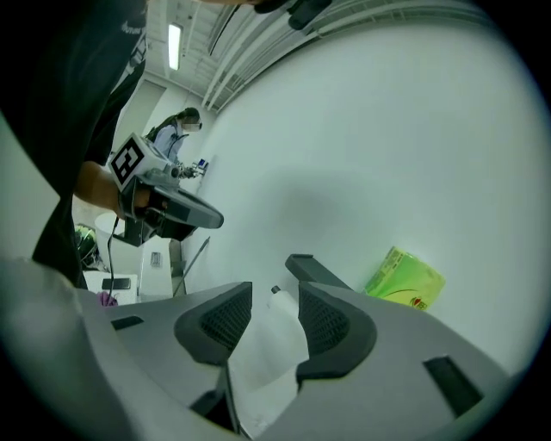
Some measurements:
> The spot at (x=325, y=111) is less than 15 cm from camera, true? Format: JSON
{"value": false}
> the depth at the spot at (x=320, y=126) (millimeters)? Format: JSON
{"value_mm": 350}
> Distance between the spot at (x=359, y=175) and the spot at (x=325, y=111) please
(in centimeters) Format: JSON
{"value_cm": 28.7}
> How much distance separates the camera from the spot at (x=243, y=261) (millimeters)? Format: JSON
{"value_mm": 472}
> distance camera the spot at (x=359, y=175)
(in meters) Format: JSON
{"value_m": 0.246}
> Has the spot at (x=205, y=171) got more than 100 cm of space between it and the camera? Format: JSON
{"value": true}
